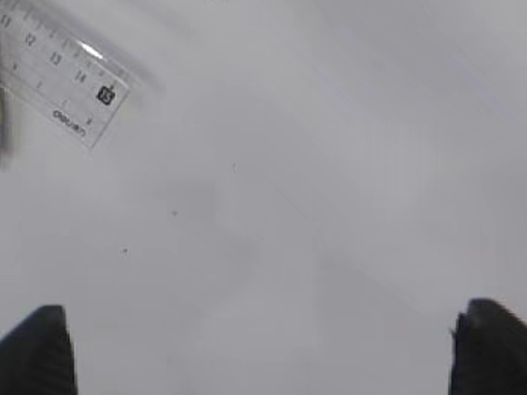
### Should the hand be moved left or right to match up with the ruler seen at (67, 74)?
Left

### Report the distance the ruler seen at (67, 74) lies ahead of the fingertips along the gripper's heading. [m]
0.132 m

